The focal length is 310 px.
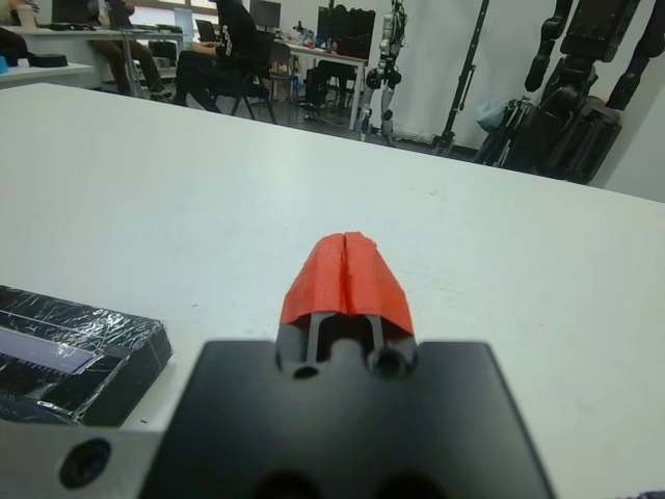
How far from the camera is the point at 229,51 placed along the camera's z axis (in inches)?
91.73

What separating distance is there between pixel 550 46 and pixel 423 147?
1649mm

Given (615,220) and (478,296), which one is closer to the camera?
(478,296)

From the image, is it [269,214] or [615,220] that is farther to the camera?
[615,220]

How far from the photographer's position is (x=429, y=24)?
108.31 inches

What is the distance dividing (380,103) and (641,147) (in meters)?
1.994

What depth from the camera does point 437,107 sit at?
120.34 inches

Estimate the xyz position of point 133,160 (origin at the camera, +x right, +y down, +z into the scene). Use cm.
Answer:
(-26.6, -13.8, 39.3)

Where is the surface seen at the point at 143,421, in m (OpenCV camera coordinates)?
(-0.094, 0.072, 0.146)

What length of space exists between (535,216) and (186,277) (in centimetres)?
41.9

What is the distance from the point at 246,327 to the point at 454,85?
3424 millimetres

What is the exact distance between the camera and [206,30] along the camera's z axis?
345.0 cm

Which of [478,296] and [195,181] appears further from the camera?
[195,181]

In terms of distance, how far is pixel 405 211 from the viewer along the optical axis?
371 millimetres

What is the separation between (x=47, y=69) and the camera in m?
0.823

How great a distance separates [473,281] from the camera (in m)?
0.273

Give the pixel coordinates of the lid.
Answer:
(62, 347)

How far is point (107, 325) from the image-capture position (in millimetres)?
154
